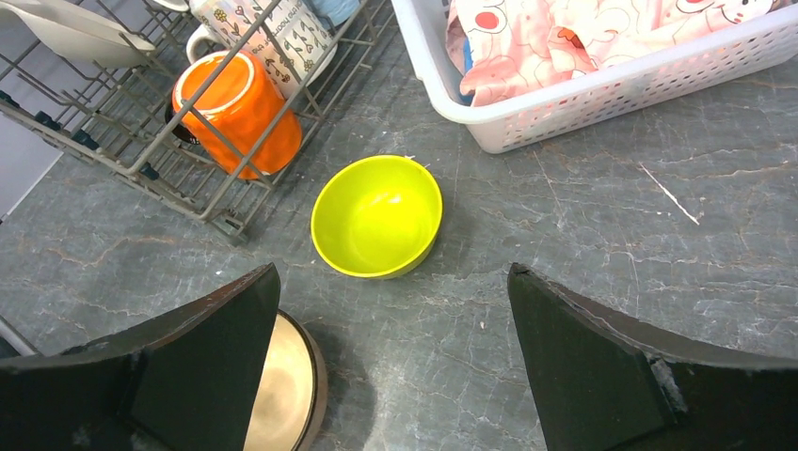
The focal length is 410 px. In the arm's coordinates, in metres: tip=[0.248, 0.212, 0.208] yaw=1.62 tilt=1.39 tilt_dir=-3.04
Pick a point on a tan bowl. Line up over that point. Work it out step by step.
Tan bowl: at (289, 408)
Going straight down, the gripper lands at: (460, 364)
Gap right in the picture ≈ -0.138 m
Gap up in the picture ≈ -0.030 m
Picture right, in the arm's axes = (cos(yaw), sin(yaw)) = (cos(1.62), sin(1.62)) = (-0.049, 0.999)
Picture up, in the arm's axes = (-sin(yaw), cos(yaw)) = (-0.999, -0.049)
Move = gap right × picture right + gap up × picture up = -0.138 × (-0.049, 0.999) + (-0.030) × (-0.999, -0.049) = (0.037, -0.136) m
Goal = tip + move = (0.248, 0.212) + (0.037, -0.136) = (0.285, 0.076) m
Distance to move = √(0.037² + (-0.136)²) = 0.141 m
Lined up to begin with (within 0.02 m)? 0.141 ≥ 0.02, so no
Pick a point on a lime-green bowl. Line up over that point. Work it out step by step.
Lime-green bowl: at (377, 209)
Going straight down, the gripper lands at: (460, 364)
Gap right in the picture ≈ -0.066 m
Gap up in the picture ≈ 0.142 m
Picture right, in the arm's axes = (cos(yaw), sin(yaw)) = (cos(1.62), sin(1.62)) = (-0.049, 0.999)
Picture up, in the arm's axes = (-sin(yaw), cos(yaw)) = (-0.999, -0.049)
Move = gap right × picture right + gap up × picture up = -0.066 × (-0.049, 0.999) + 0.142 × (-0.999, -0.049) = (-0.139, -0.073) m
Goal = tip + move = (0.248, 0.212) + (-0.139, -0.073) = (0.109, 0.139) m
Distance to move = √((-0.139)² + (-0.073)²) = 0.157 m
Lined up to begin with (within 0.02 m)? 0.157 ≥ 0.02, so no
